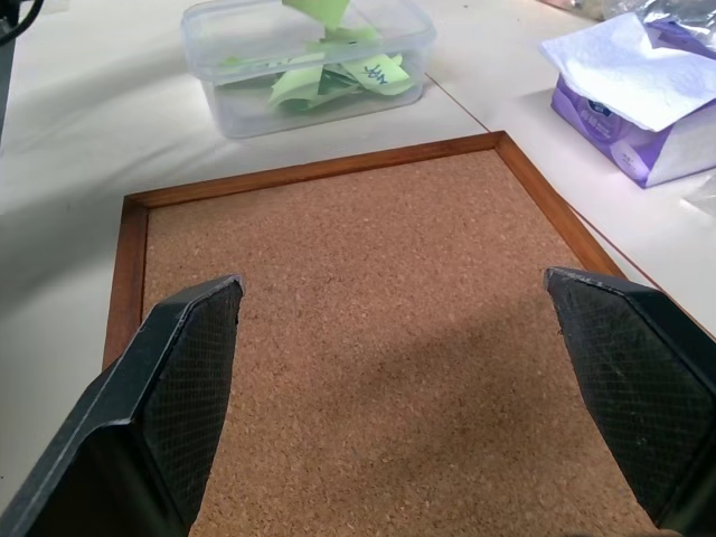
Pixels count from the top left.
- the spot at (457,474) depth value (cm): 19.2
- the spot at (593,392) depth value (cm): 8.3
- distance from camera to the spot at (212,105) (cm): 35.8
